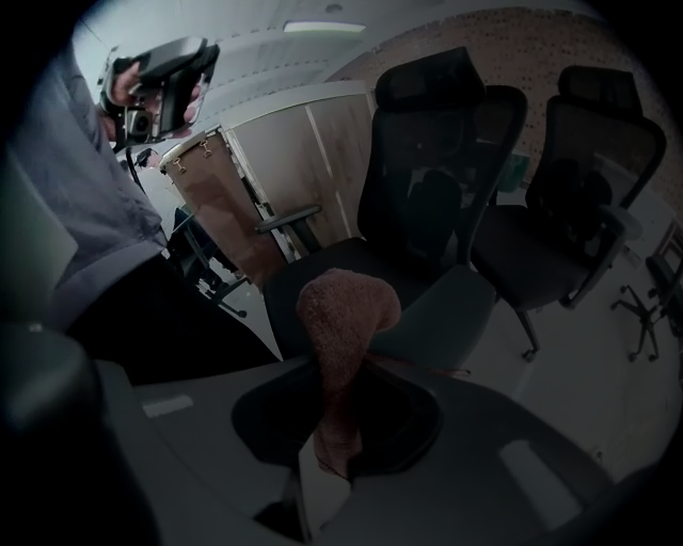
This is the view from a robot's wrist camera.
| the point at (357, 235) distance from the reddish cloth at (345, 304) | 102.1 centimetres |
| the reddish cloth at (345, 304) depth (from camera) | 9.4 centimetres |
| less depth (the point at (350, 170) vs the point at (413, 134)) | the point at (413, 134) |
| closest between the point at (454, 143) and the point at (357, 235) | the point at (454, 143) |
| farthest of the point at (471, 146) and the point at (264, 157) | the point at (264, 157) |
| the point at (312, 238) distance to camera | 61.4 centimetres |
